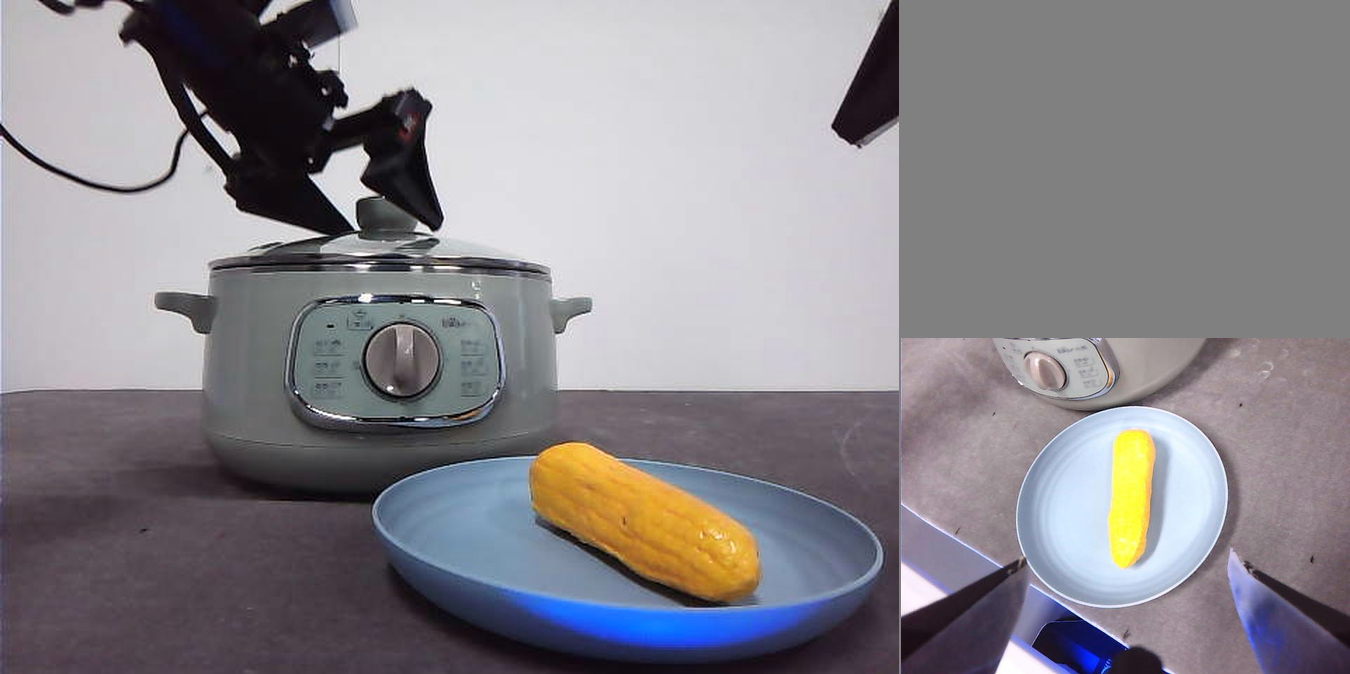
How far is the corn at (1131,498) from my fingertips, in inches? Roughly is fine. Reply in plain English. The distance separating the corn at (1131,498) from the fingertips is 6in.
